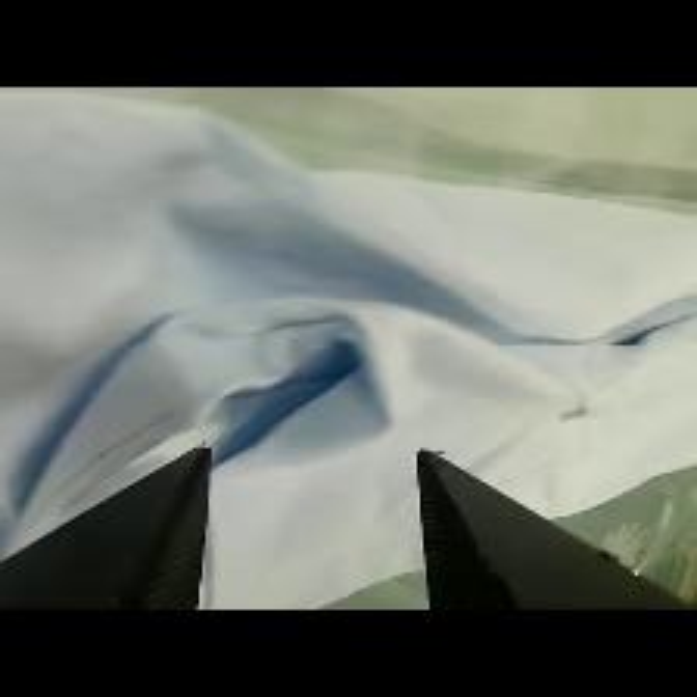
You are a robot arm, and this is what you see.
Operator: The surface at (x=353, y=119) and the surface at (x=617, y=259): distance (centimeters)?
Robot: Somewhere around 19.0 cm.
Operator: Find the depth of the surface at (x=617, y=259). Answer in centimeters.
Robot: The camera is 34.7 cm from the surface at (x=617, y=259).
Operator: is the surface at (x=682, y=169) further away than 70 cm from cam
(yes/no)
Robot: No.
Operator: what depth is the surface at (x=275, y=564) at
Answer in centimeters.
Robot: It's 29.1 cm away.
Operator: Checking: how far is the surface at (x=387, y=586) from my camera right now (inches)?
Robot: The depth is 14.1 in.
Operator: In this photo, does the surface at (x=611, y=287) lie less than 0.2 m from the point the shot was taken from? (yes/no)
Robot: No.
